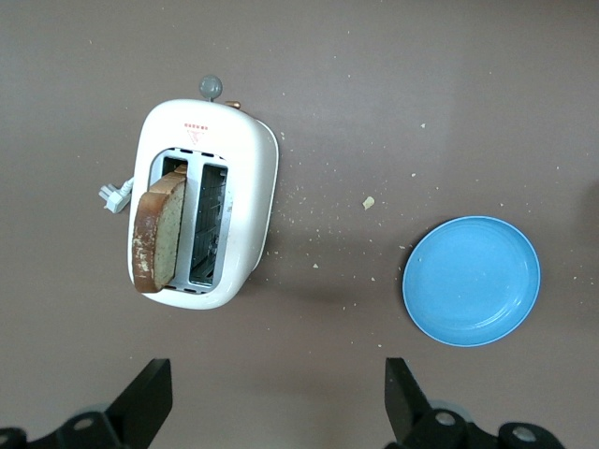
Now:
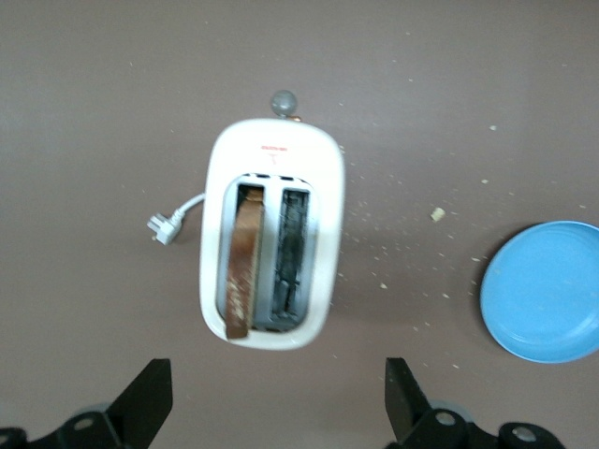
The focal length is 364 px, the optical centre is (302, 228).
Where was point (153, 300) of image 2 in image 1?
[101, 265]
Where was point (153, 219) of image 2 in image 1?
[103, 188]
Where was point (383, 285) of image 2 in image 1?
[315, 265]
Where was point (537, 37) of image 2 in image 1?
[466, 45]
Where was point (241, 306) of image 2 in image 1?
[145, 260]
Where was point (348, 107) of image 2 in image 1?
[290, 96]
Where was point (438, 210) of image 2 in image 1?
[369, 198]
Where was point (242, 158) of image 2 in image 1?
[168, 133]
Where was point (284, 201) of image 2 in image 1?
[208, 176]
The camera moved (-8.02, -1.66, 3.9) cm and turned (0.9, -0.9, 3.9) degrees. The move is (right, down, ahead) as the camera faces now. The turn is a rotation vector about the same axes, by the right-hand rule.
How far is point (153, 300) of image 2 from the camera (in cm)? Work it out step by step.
In image 1: (101, 265)
Lens distortion: small
Corrected for the turn = (101, 265) rotated by (-0.9, 0.9, -3.9) degrees = (111, 284)
Parallax in x = 111 - 153 = -42 px
Pixels from centre = 111 - 302 = -191 px
Depth = (focal length · move right - pixels from centre · move ahead) / parallax = (364 · (-8.02) - (-191) · 3.9) / (-42) = (-2919.28 - (-744.9)) / (-42) = -2174.38 / (-42) = 51.8 cm
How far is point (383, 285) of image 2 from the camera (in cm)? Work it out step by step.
In image 1: (315, 265)
Lens distortion: small
Corrected for the turn = (315, 265) rotated by (-0.9, 0.9, -3.9) degrees = (323, 270)
Parallax in x = 323 - 383 = -60 px
Pixels from centre = 323 - 302 = 21 px
Depth = (focal length · move right - pixels from centre · move ahead) / parallax = (364 · (-8.02) - 21 · 3.9) / (-60) = (-2919.28 - 81.9) / (-60) = -3001.18 / (-60) = 50.0 cm
